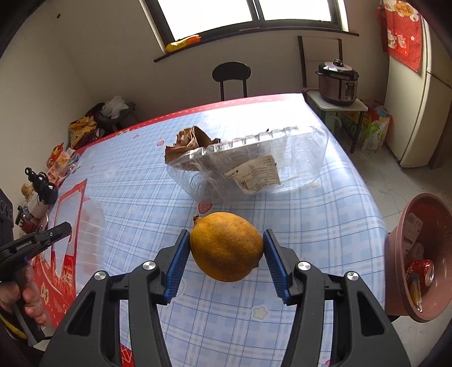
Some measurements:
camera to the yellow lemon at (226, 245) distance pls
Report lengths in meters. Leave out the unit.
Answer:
0.10
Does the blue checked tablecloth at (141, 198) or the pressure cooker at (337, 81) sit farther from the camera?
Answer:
pressure cooker
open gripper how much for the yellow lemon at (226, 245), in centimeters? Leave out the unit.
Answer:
5
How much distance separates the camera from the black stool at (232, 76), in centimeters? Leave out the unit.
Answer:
83
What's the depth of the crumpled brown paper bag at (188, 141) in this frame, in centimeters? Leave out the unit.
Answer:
22
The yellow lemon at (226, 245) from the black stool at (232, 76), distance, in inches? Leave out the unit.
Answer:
39
